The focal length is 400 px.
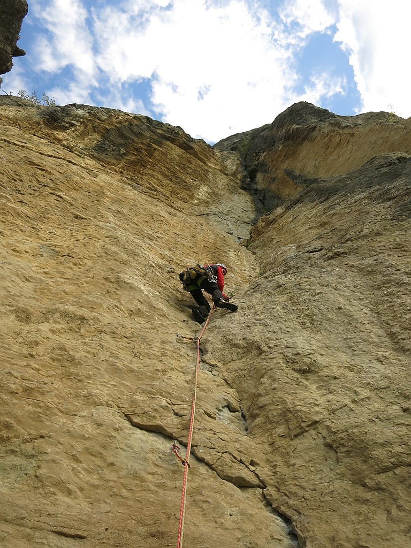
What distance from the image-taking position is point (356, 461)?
3.34 m

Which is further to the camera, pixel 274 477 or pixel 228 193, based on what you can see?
pixel 228 193

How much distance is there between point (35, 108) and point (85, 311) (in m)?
8.89

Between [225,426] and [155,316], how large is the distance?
2336 mm

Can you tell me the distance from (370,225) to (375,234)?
36 cm

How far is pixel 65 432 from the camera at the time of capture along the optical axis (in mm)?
3332

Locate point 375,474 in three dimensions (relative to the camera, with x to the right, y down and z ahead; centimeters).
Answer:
(134, 158, 318)

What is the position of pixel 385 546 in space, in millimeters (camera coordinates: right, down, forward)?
(1212, 1837, 2727)

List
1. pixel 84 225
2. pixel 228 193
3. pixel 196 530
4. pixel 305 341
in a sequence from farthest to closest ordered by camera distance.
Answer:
pixel 228 193, pixel 84 225, pixel 305 341, pixel 196 530

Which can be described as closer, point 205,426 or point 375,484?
point 375,484

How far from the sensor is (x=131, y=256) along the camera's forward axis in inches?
288

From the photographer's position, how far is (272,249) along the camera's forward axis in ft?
33.3

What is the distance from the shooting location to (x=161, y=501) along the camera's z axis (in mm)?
3061

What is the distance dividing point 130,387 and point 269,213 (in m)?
8.65

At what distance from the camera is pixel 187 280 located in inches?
288

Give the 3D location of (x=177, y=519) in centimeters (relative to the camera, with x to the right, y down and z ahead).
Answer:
(-20, 177, 291)

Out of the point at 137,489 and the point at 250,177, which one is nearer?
the point at 137,489

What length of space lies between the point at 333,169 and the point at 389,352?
8485 mm

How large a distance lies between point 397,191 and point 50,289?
6.28 metres

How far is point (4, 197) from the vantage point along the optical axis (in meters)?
7.05

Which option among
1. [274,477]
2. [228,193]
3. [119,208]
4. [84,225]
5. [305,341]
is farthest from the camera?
[228,193]

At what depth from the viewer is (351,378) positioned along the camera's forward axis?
421 cm

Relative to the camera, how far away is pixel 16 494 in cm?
275
